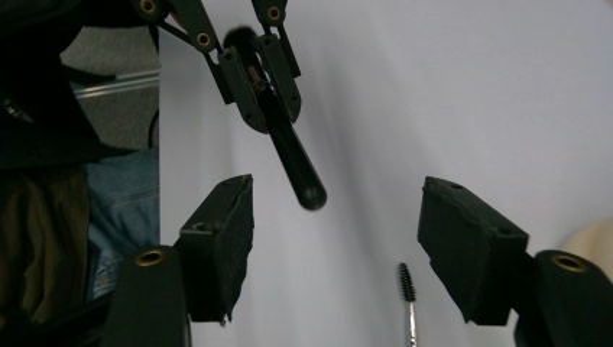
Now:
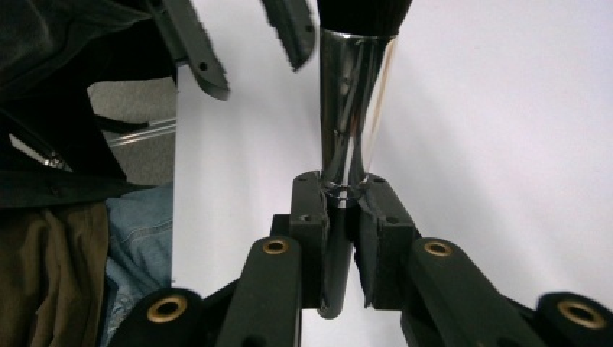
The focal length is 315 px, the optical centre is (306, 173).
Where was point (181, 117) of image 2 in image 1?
[163, 91]
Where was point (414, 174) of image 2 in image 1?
[380, 164]
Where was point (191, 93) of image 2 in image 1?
[173, 66]
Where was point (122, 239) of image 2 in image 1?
[102, 204]
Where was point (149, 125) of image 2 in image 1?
[116, 77]
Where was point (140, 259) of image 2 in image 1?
[122, 224]
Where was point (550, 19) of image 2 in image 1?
[515, 23]
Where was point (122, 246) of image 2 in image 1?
[102, 211]
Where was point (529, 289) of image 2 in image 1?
hidden
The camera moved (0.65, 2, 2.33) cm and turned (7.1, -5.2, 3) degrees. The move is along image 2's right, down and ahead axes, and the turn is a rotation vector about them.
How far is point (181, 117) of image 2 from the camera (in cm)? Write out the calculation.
Match in image 1: (163, 91)
Lens distortion: small
Corrected for the turn = (163, 91) rotated by (-7.1, 5.2, -3) degrees = (196, 140)
Parallax in y = 140 - 117 = 23 px
Pixels from centre = 140 - 173 = -33 px
Depth = (focal length * move down - pixels from centre * move ahead) / parallax = (315 * 2 - (-33) * 2.33) / 23 = (630 - (-76.89)) / 23 = 706.89 / 23 = 30.7 cm
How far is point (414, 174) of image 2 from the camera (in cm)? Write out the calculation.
Match in image 1: (380, 164)
Lens distortion: small
Corrected for the turn = (380, 164) rotated by (-7.1, 5.2, -3) degrees = (412, 199)
Parallax in y = 199 - 174 = 25 px
Pixels from centre = 199 - 173 = 26 px
Depth = (focal length * move down - pixels from centre * move ahead) / parallax = (315 * 2 - 26 * 2.33) / 25 = (630 - 60.58) / 25 = 569.42 / 25 = 22.8 cm
